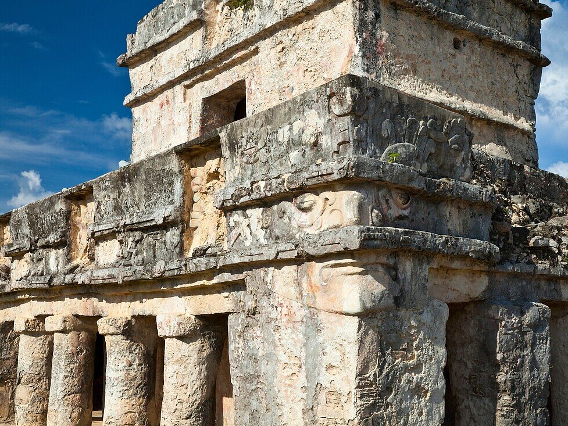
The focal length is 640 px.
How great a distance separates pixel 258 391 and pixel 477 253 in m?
1.68

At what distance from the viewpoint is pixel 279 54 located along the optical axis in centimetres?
718

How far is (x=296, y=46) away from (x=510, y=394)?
4.26 m

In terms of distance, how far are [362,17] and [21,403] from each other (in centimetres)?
533

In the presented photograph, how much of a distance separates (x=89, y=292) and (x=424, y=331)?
350cm

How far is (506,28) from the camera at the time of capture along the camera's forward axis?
25.1 ft

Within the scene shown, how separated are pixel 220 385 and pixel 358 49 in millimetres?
3447

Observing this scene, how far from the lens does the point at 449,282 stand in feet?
13.8

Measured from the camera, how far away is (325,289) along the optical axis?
3666 millimetres

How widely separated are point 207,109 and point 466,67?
3.32 metres

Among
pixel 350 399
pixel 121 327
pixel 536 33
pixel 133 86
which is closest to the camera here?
pixel 350 399

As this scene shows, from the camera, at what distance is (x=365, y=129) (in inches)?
146

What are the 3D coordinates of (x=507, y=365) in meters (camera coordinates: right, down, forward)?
(1.54, 1.05, 4.40)

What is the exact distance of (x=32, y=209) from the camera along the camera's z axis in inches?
283

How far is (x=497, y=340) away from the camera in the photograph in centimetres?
440

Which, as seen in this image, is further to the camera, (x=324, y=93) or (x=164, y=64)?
(x=164, y=64)

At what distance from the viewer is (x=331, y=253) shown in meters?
3.59

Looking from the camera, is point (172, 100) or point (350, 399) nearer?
point (350, 399)

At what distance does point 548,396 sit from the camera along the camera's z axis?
192 inches

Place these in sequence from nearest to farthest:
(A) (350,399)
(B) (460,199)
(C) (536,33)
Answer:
(A) (350,399) → (B) (460,199) → (C) (536,33)

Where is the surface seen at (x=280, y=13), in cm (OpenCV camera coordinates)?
(-4, -221, 709)

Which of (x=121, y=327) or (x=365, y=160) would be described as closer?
(x=365, y=160)

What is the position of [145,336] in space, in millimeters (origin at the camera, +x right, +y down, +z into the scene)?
(-1213, 1076, 5620)
